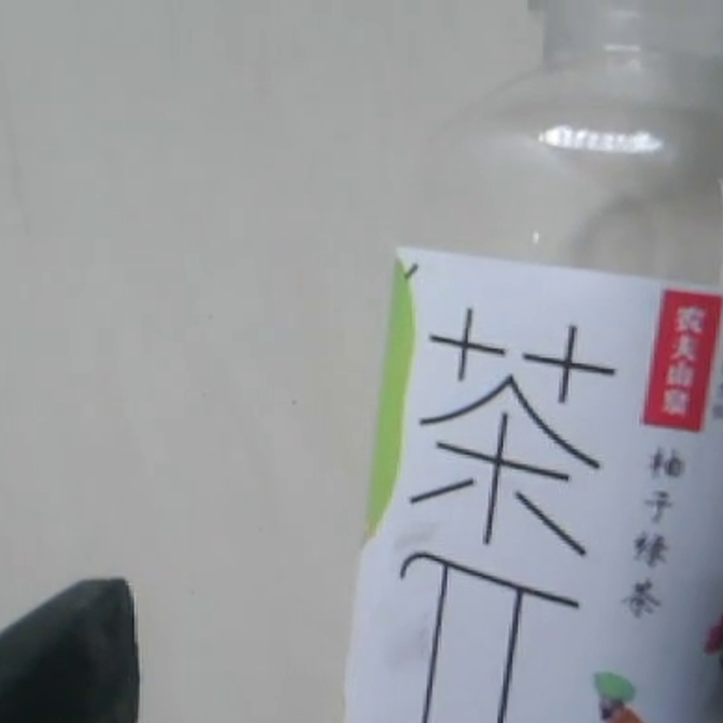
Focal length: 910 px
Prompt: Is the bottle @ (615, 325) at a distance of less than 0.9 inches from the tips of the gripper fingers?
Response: no

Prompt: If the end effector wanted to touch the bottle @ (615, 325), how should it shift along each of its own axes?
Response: right: 0.7 inches, up: 1.6 inches and forward: 0.3 inches

